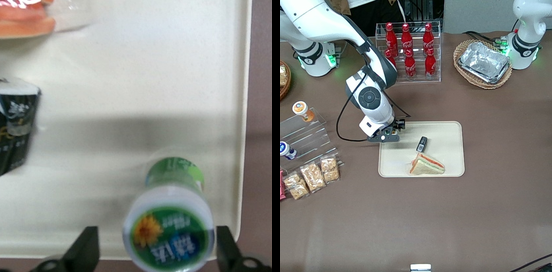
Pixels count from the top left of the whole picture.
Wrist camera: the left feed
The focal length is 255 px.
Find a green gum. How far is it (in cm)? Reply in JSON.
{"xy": [170, 231], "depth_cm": 14.8}
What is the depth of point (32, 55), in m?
0.204
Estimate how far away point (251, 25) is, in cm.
19.3
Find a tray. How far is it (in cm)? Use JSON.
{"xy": [126, 72], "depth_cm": 20.5}
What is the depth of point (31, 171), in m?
0.231
